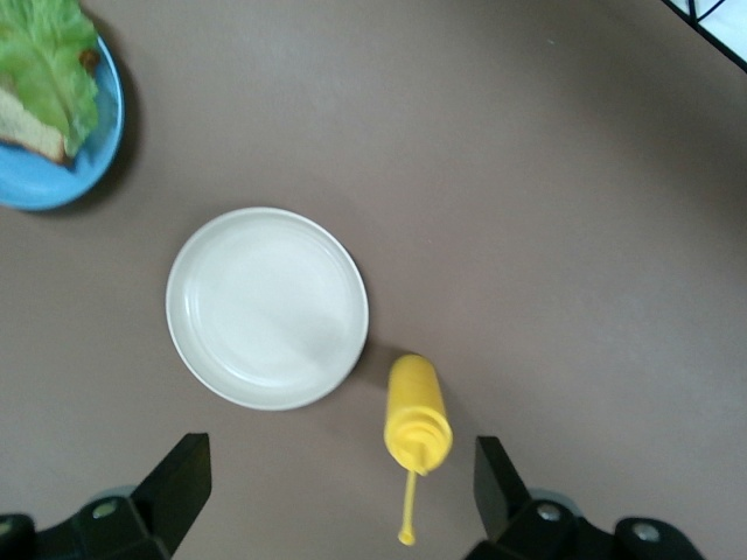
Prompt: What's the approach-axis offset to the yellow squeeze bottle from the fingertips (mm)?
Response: 143 millimetres

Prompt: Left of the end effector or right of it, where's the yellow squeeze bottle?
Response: right

